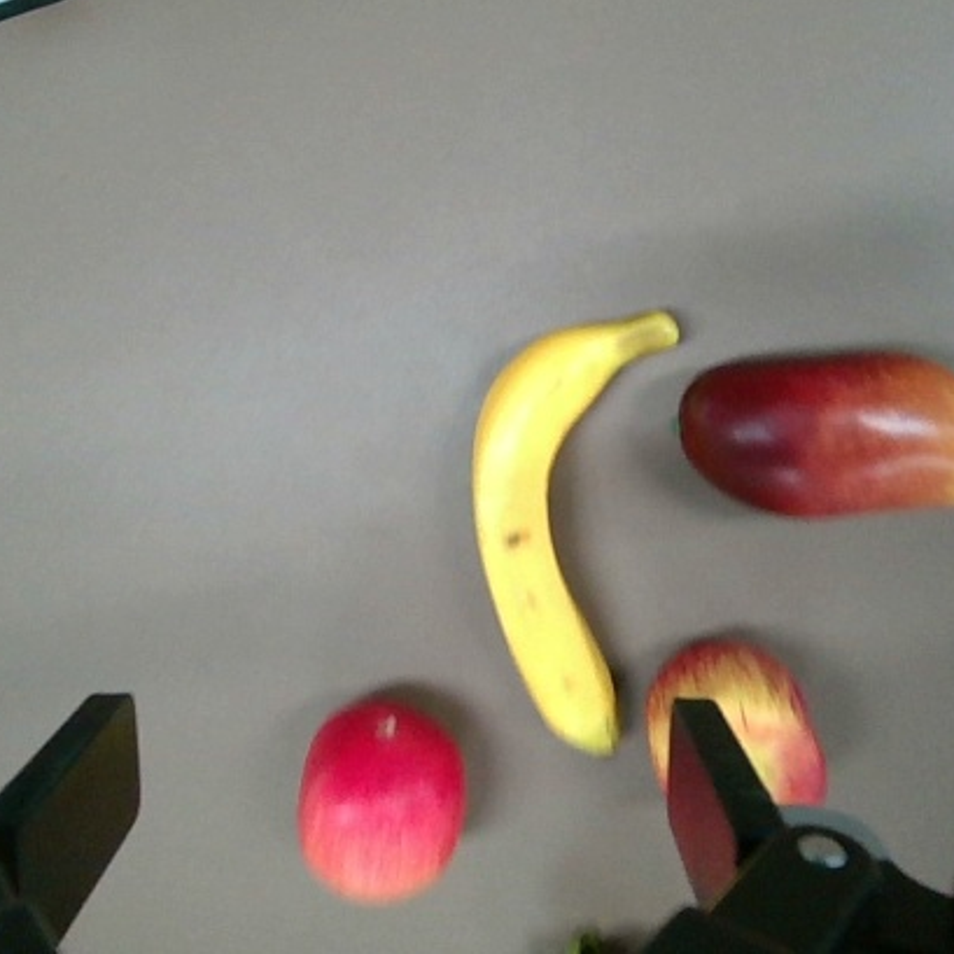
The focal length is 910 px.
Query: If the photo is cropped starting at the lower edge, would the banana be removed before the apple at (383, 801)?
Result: No
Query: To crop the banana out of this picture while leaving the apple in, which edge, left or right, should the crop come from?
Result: Right
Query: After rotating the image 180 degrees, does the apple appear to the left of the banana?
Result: No
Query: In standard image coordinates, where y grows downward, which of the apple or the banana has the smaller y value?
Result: The banana
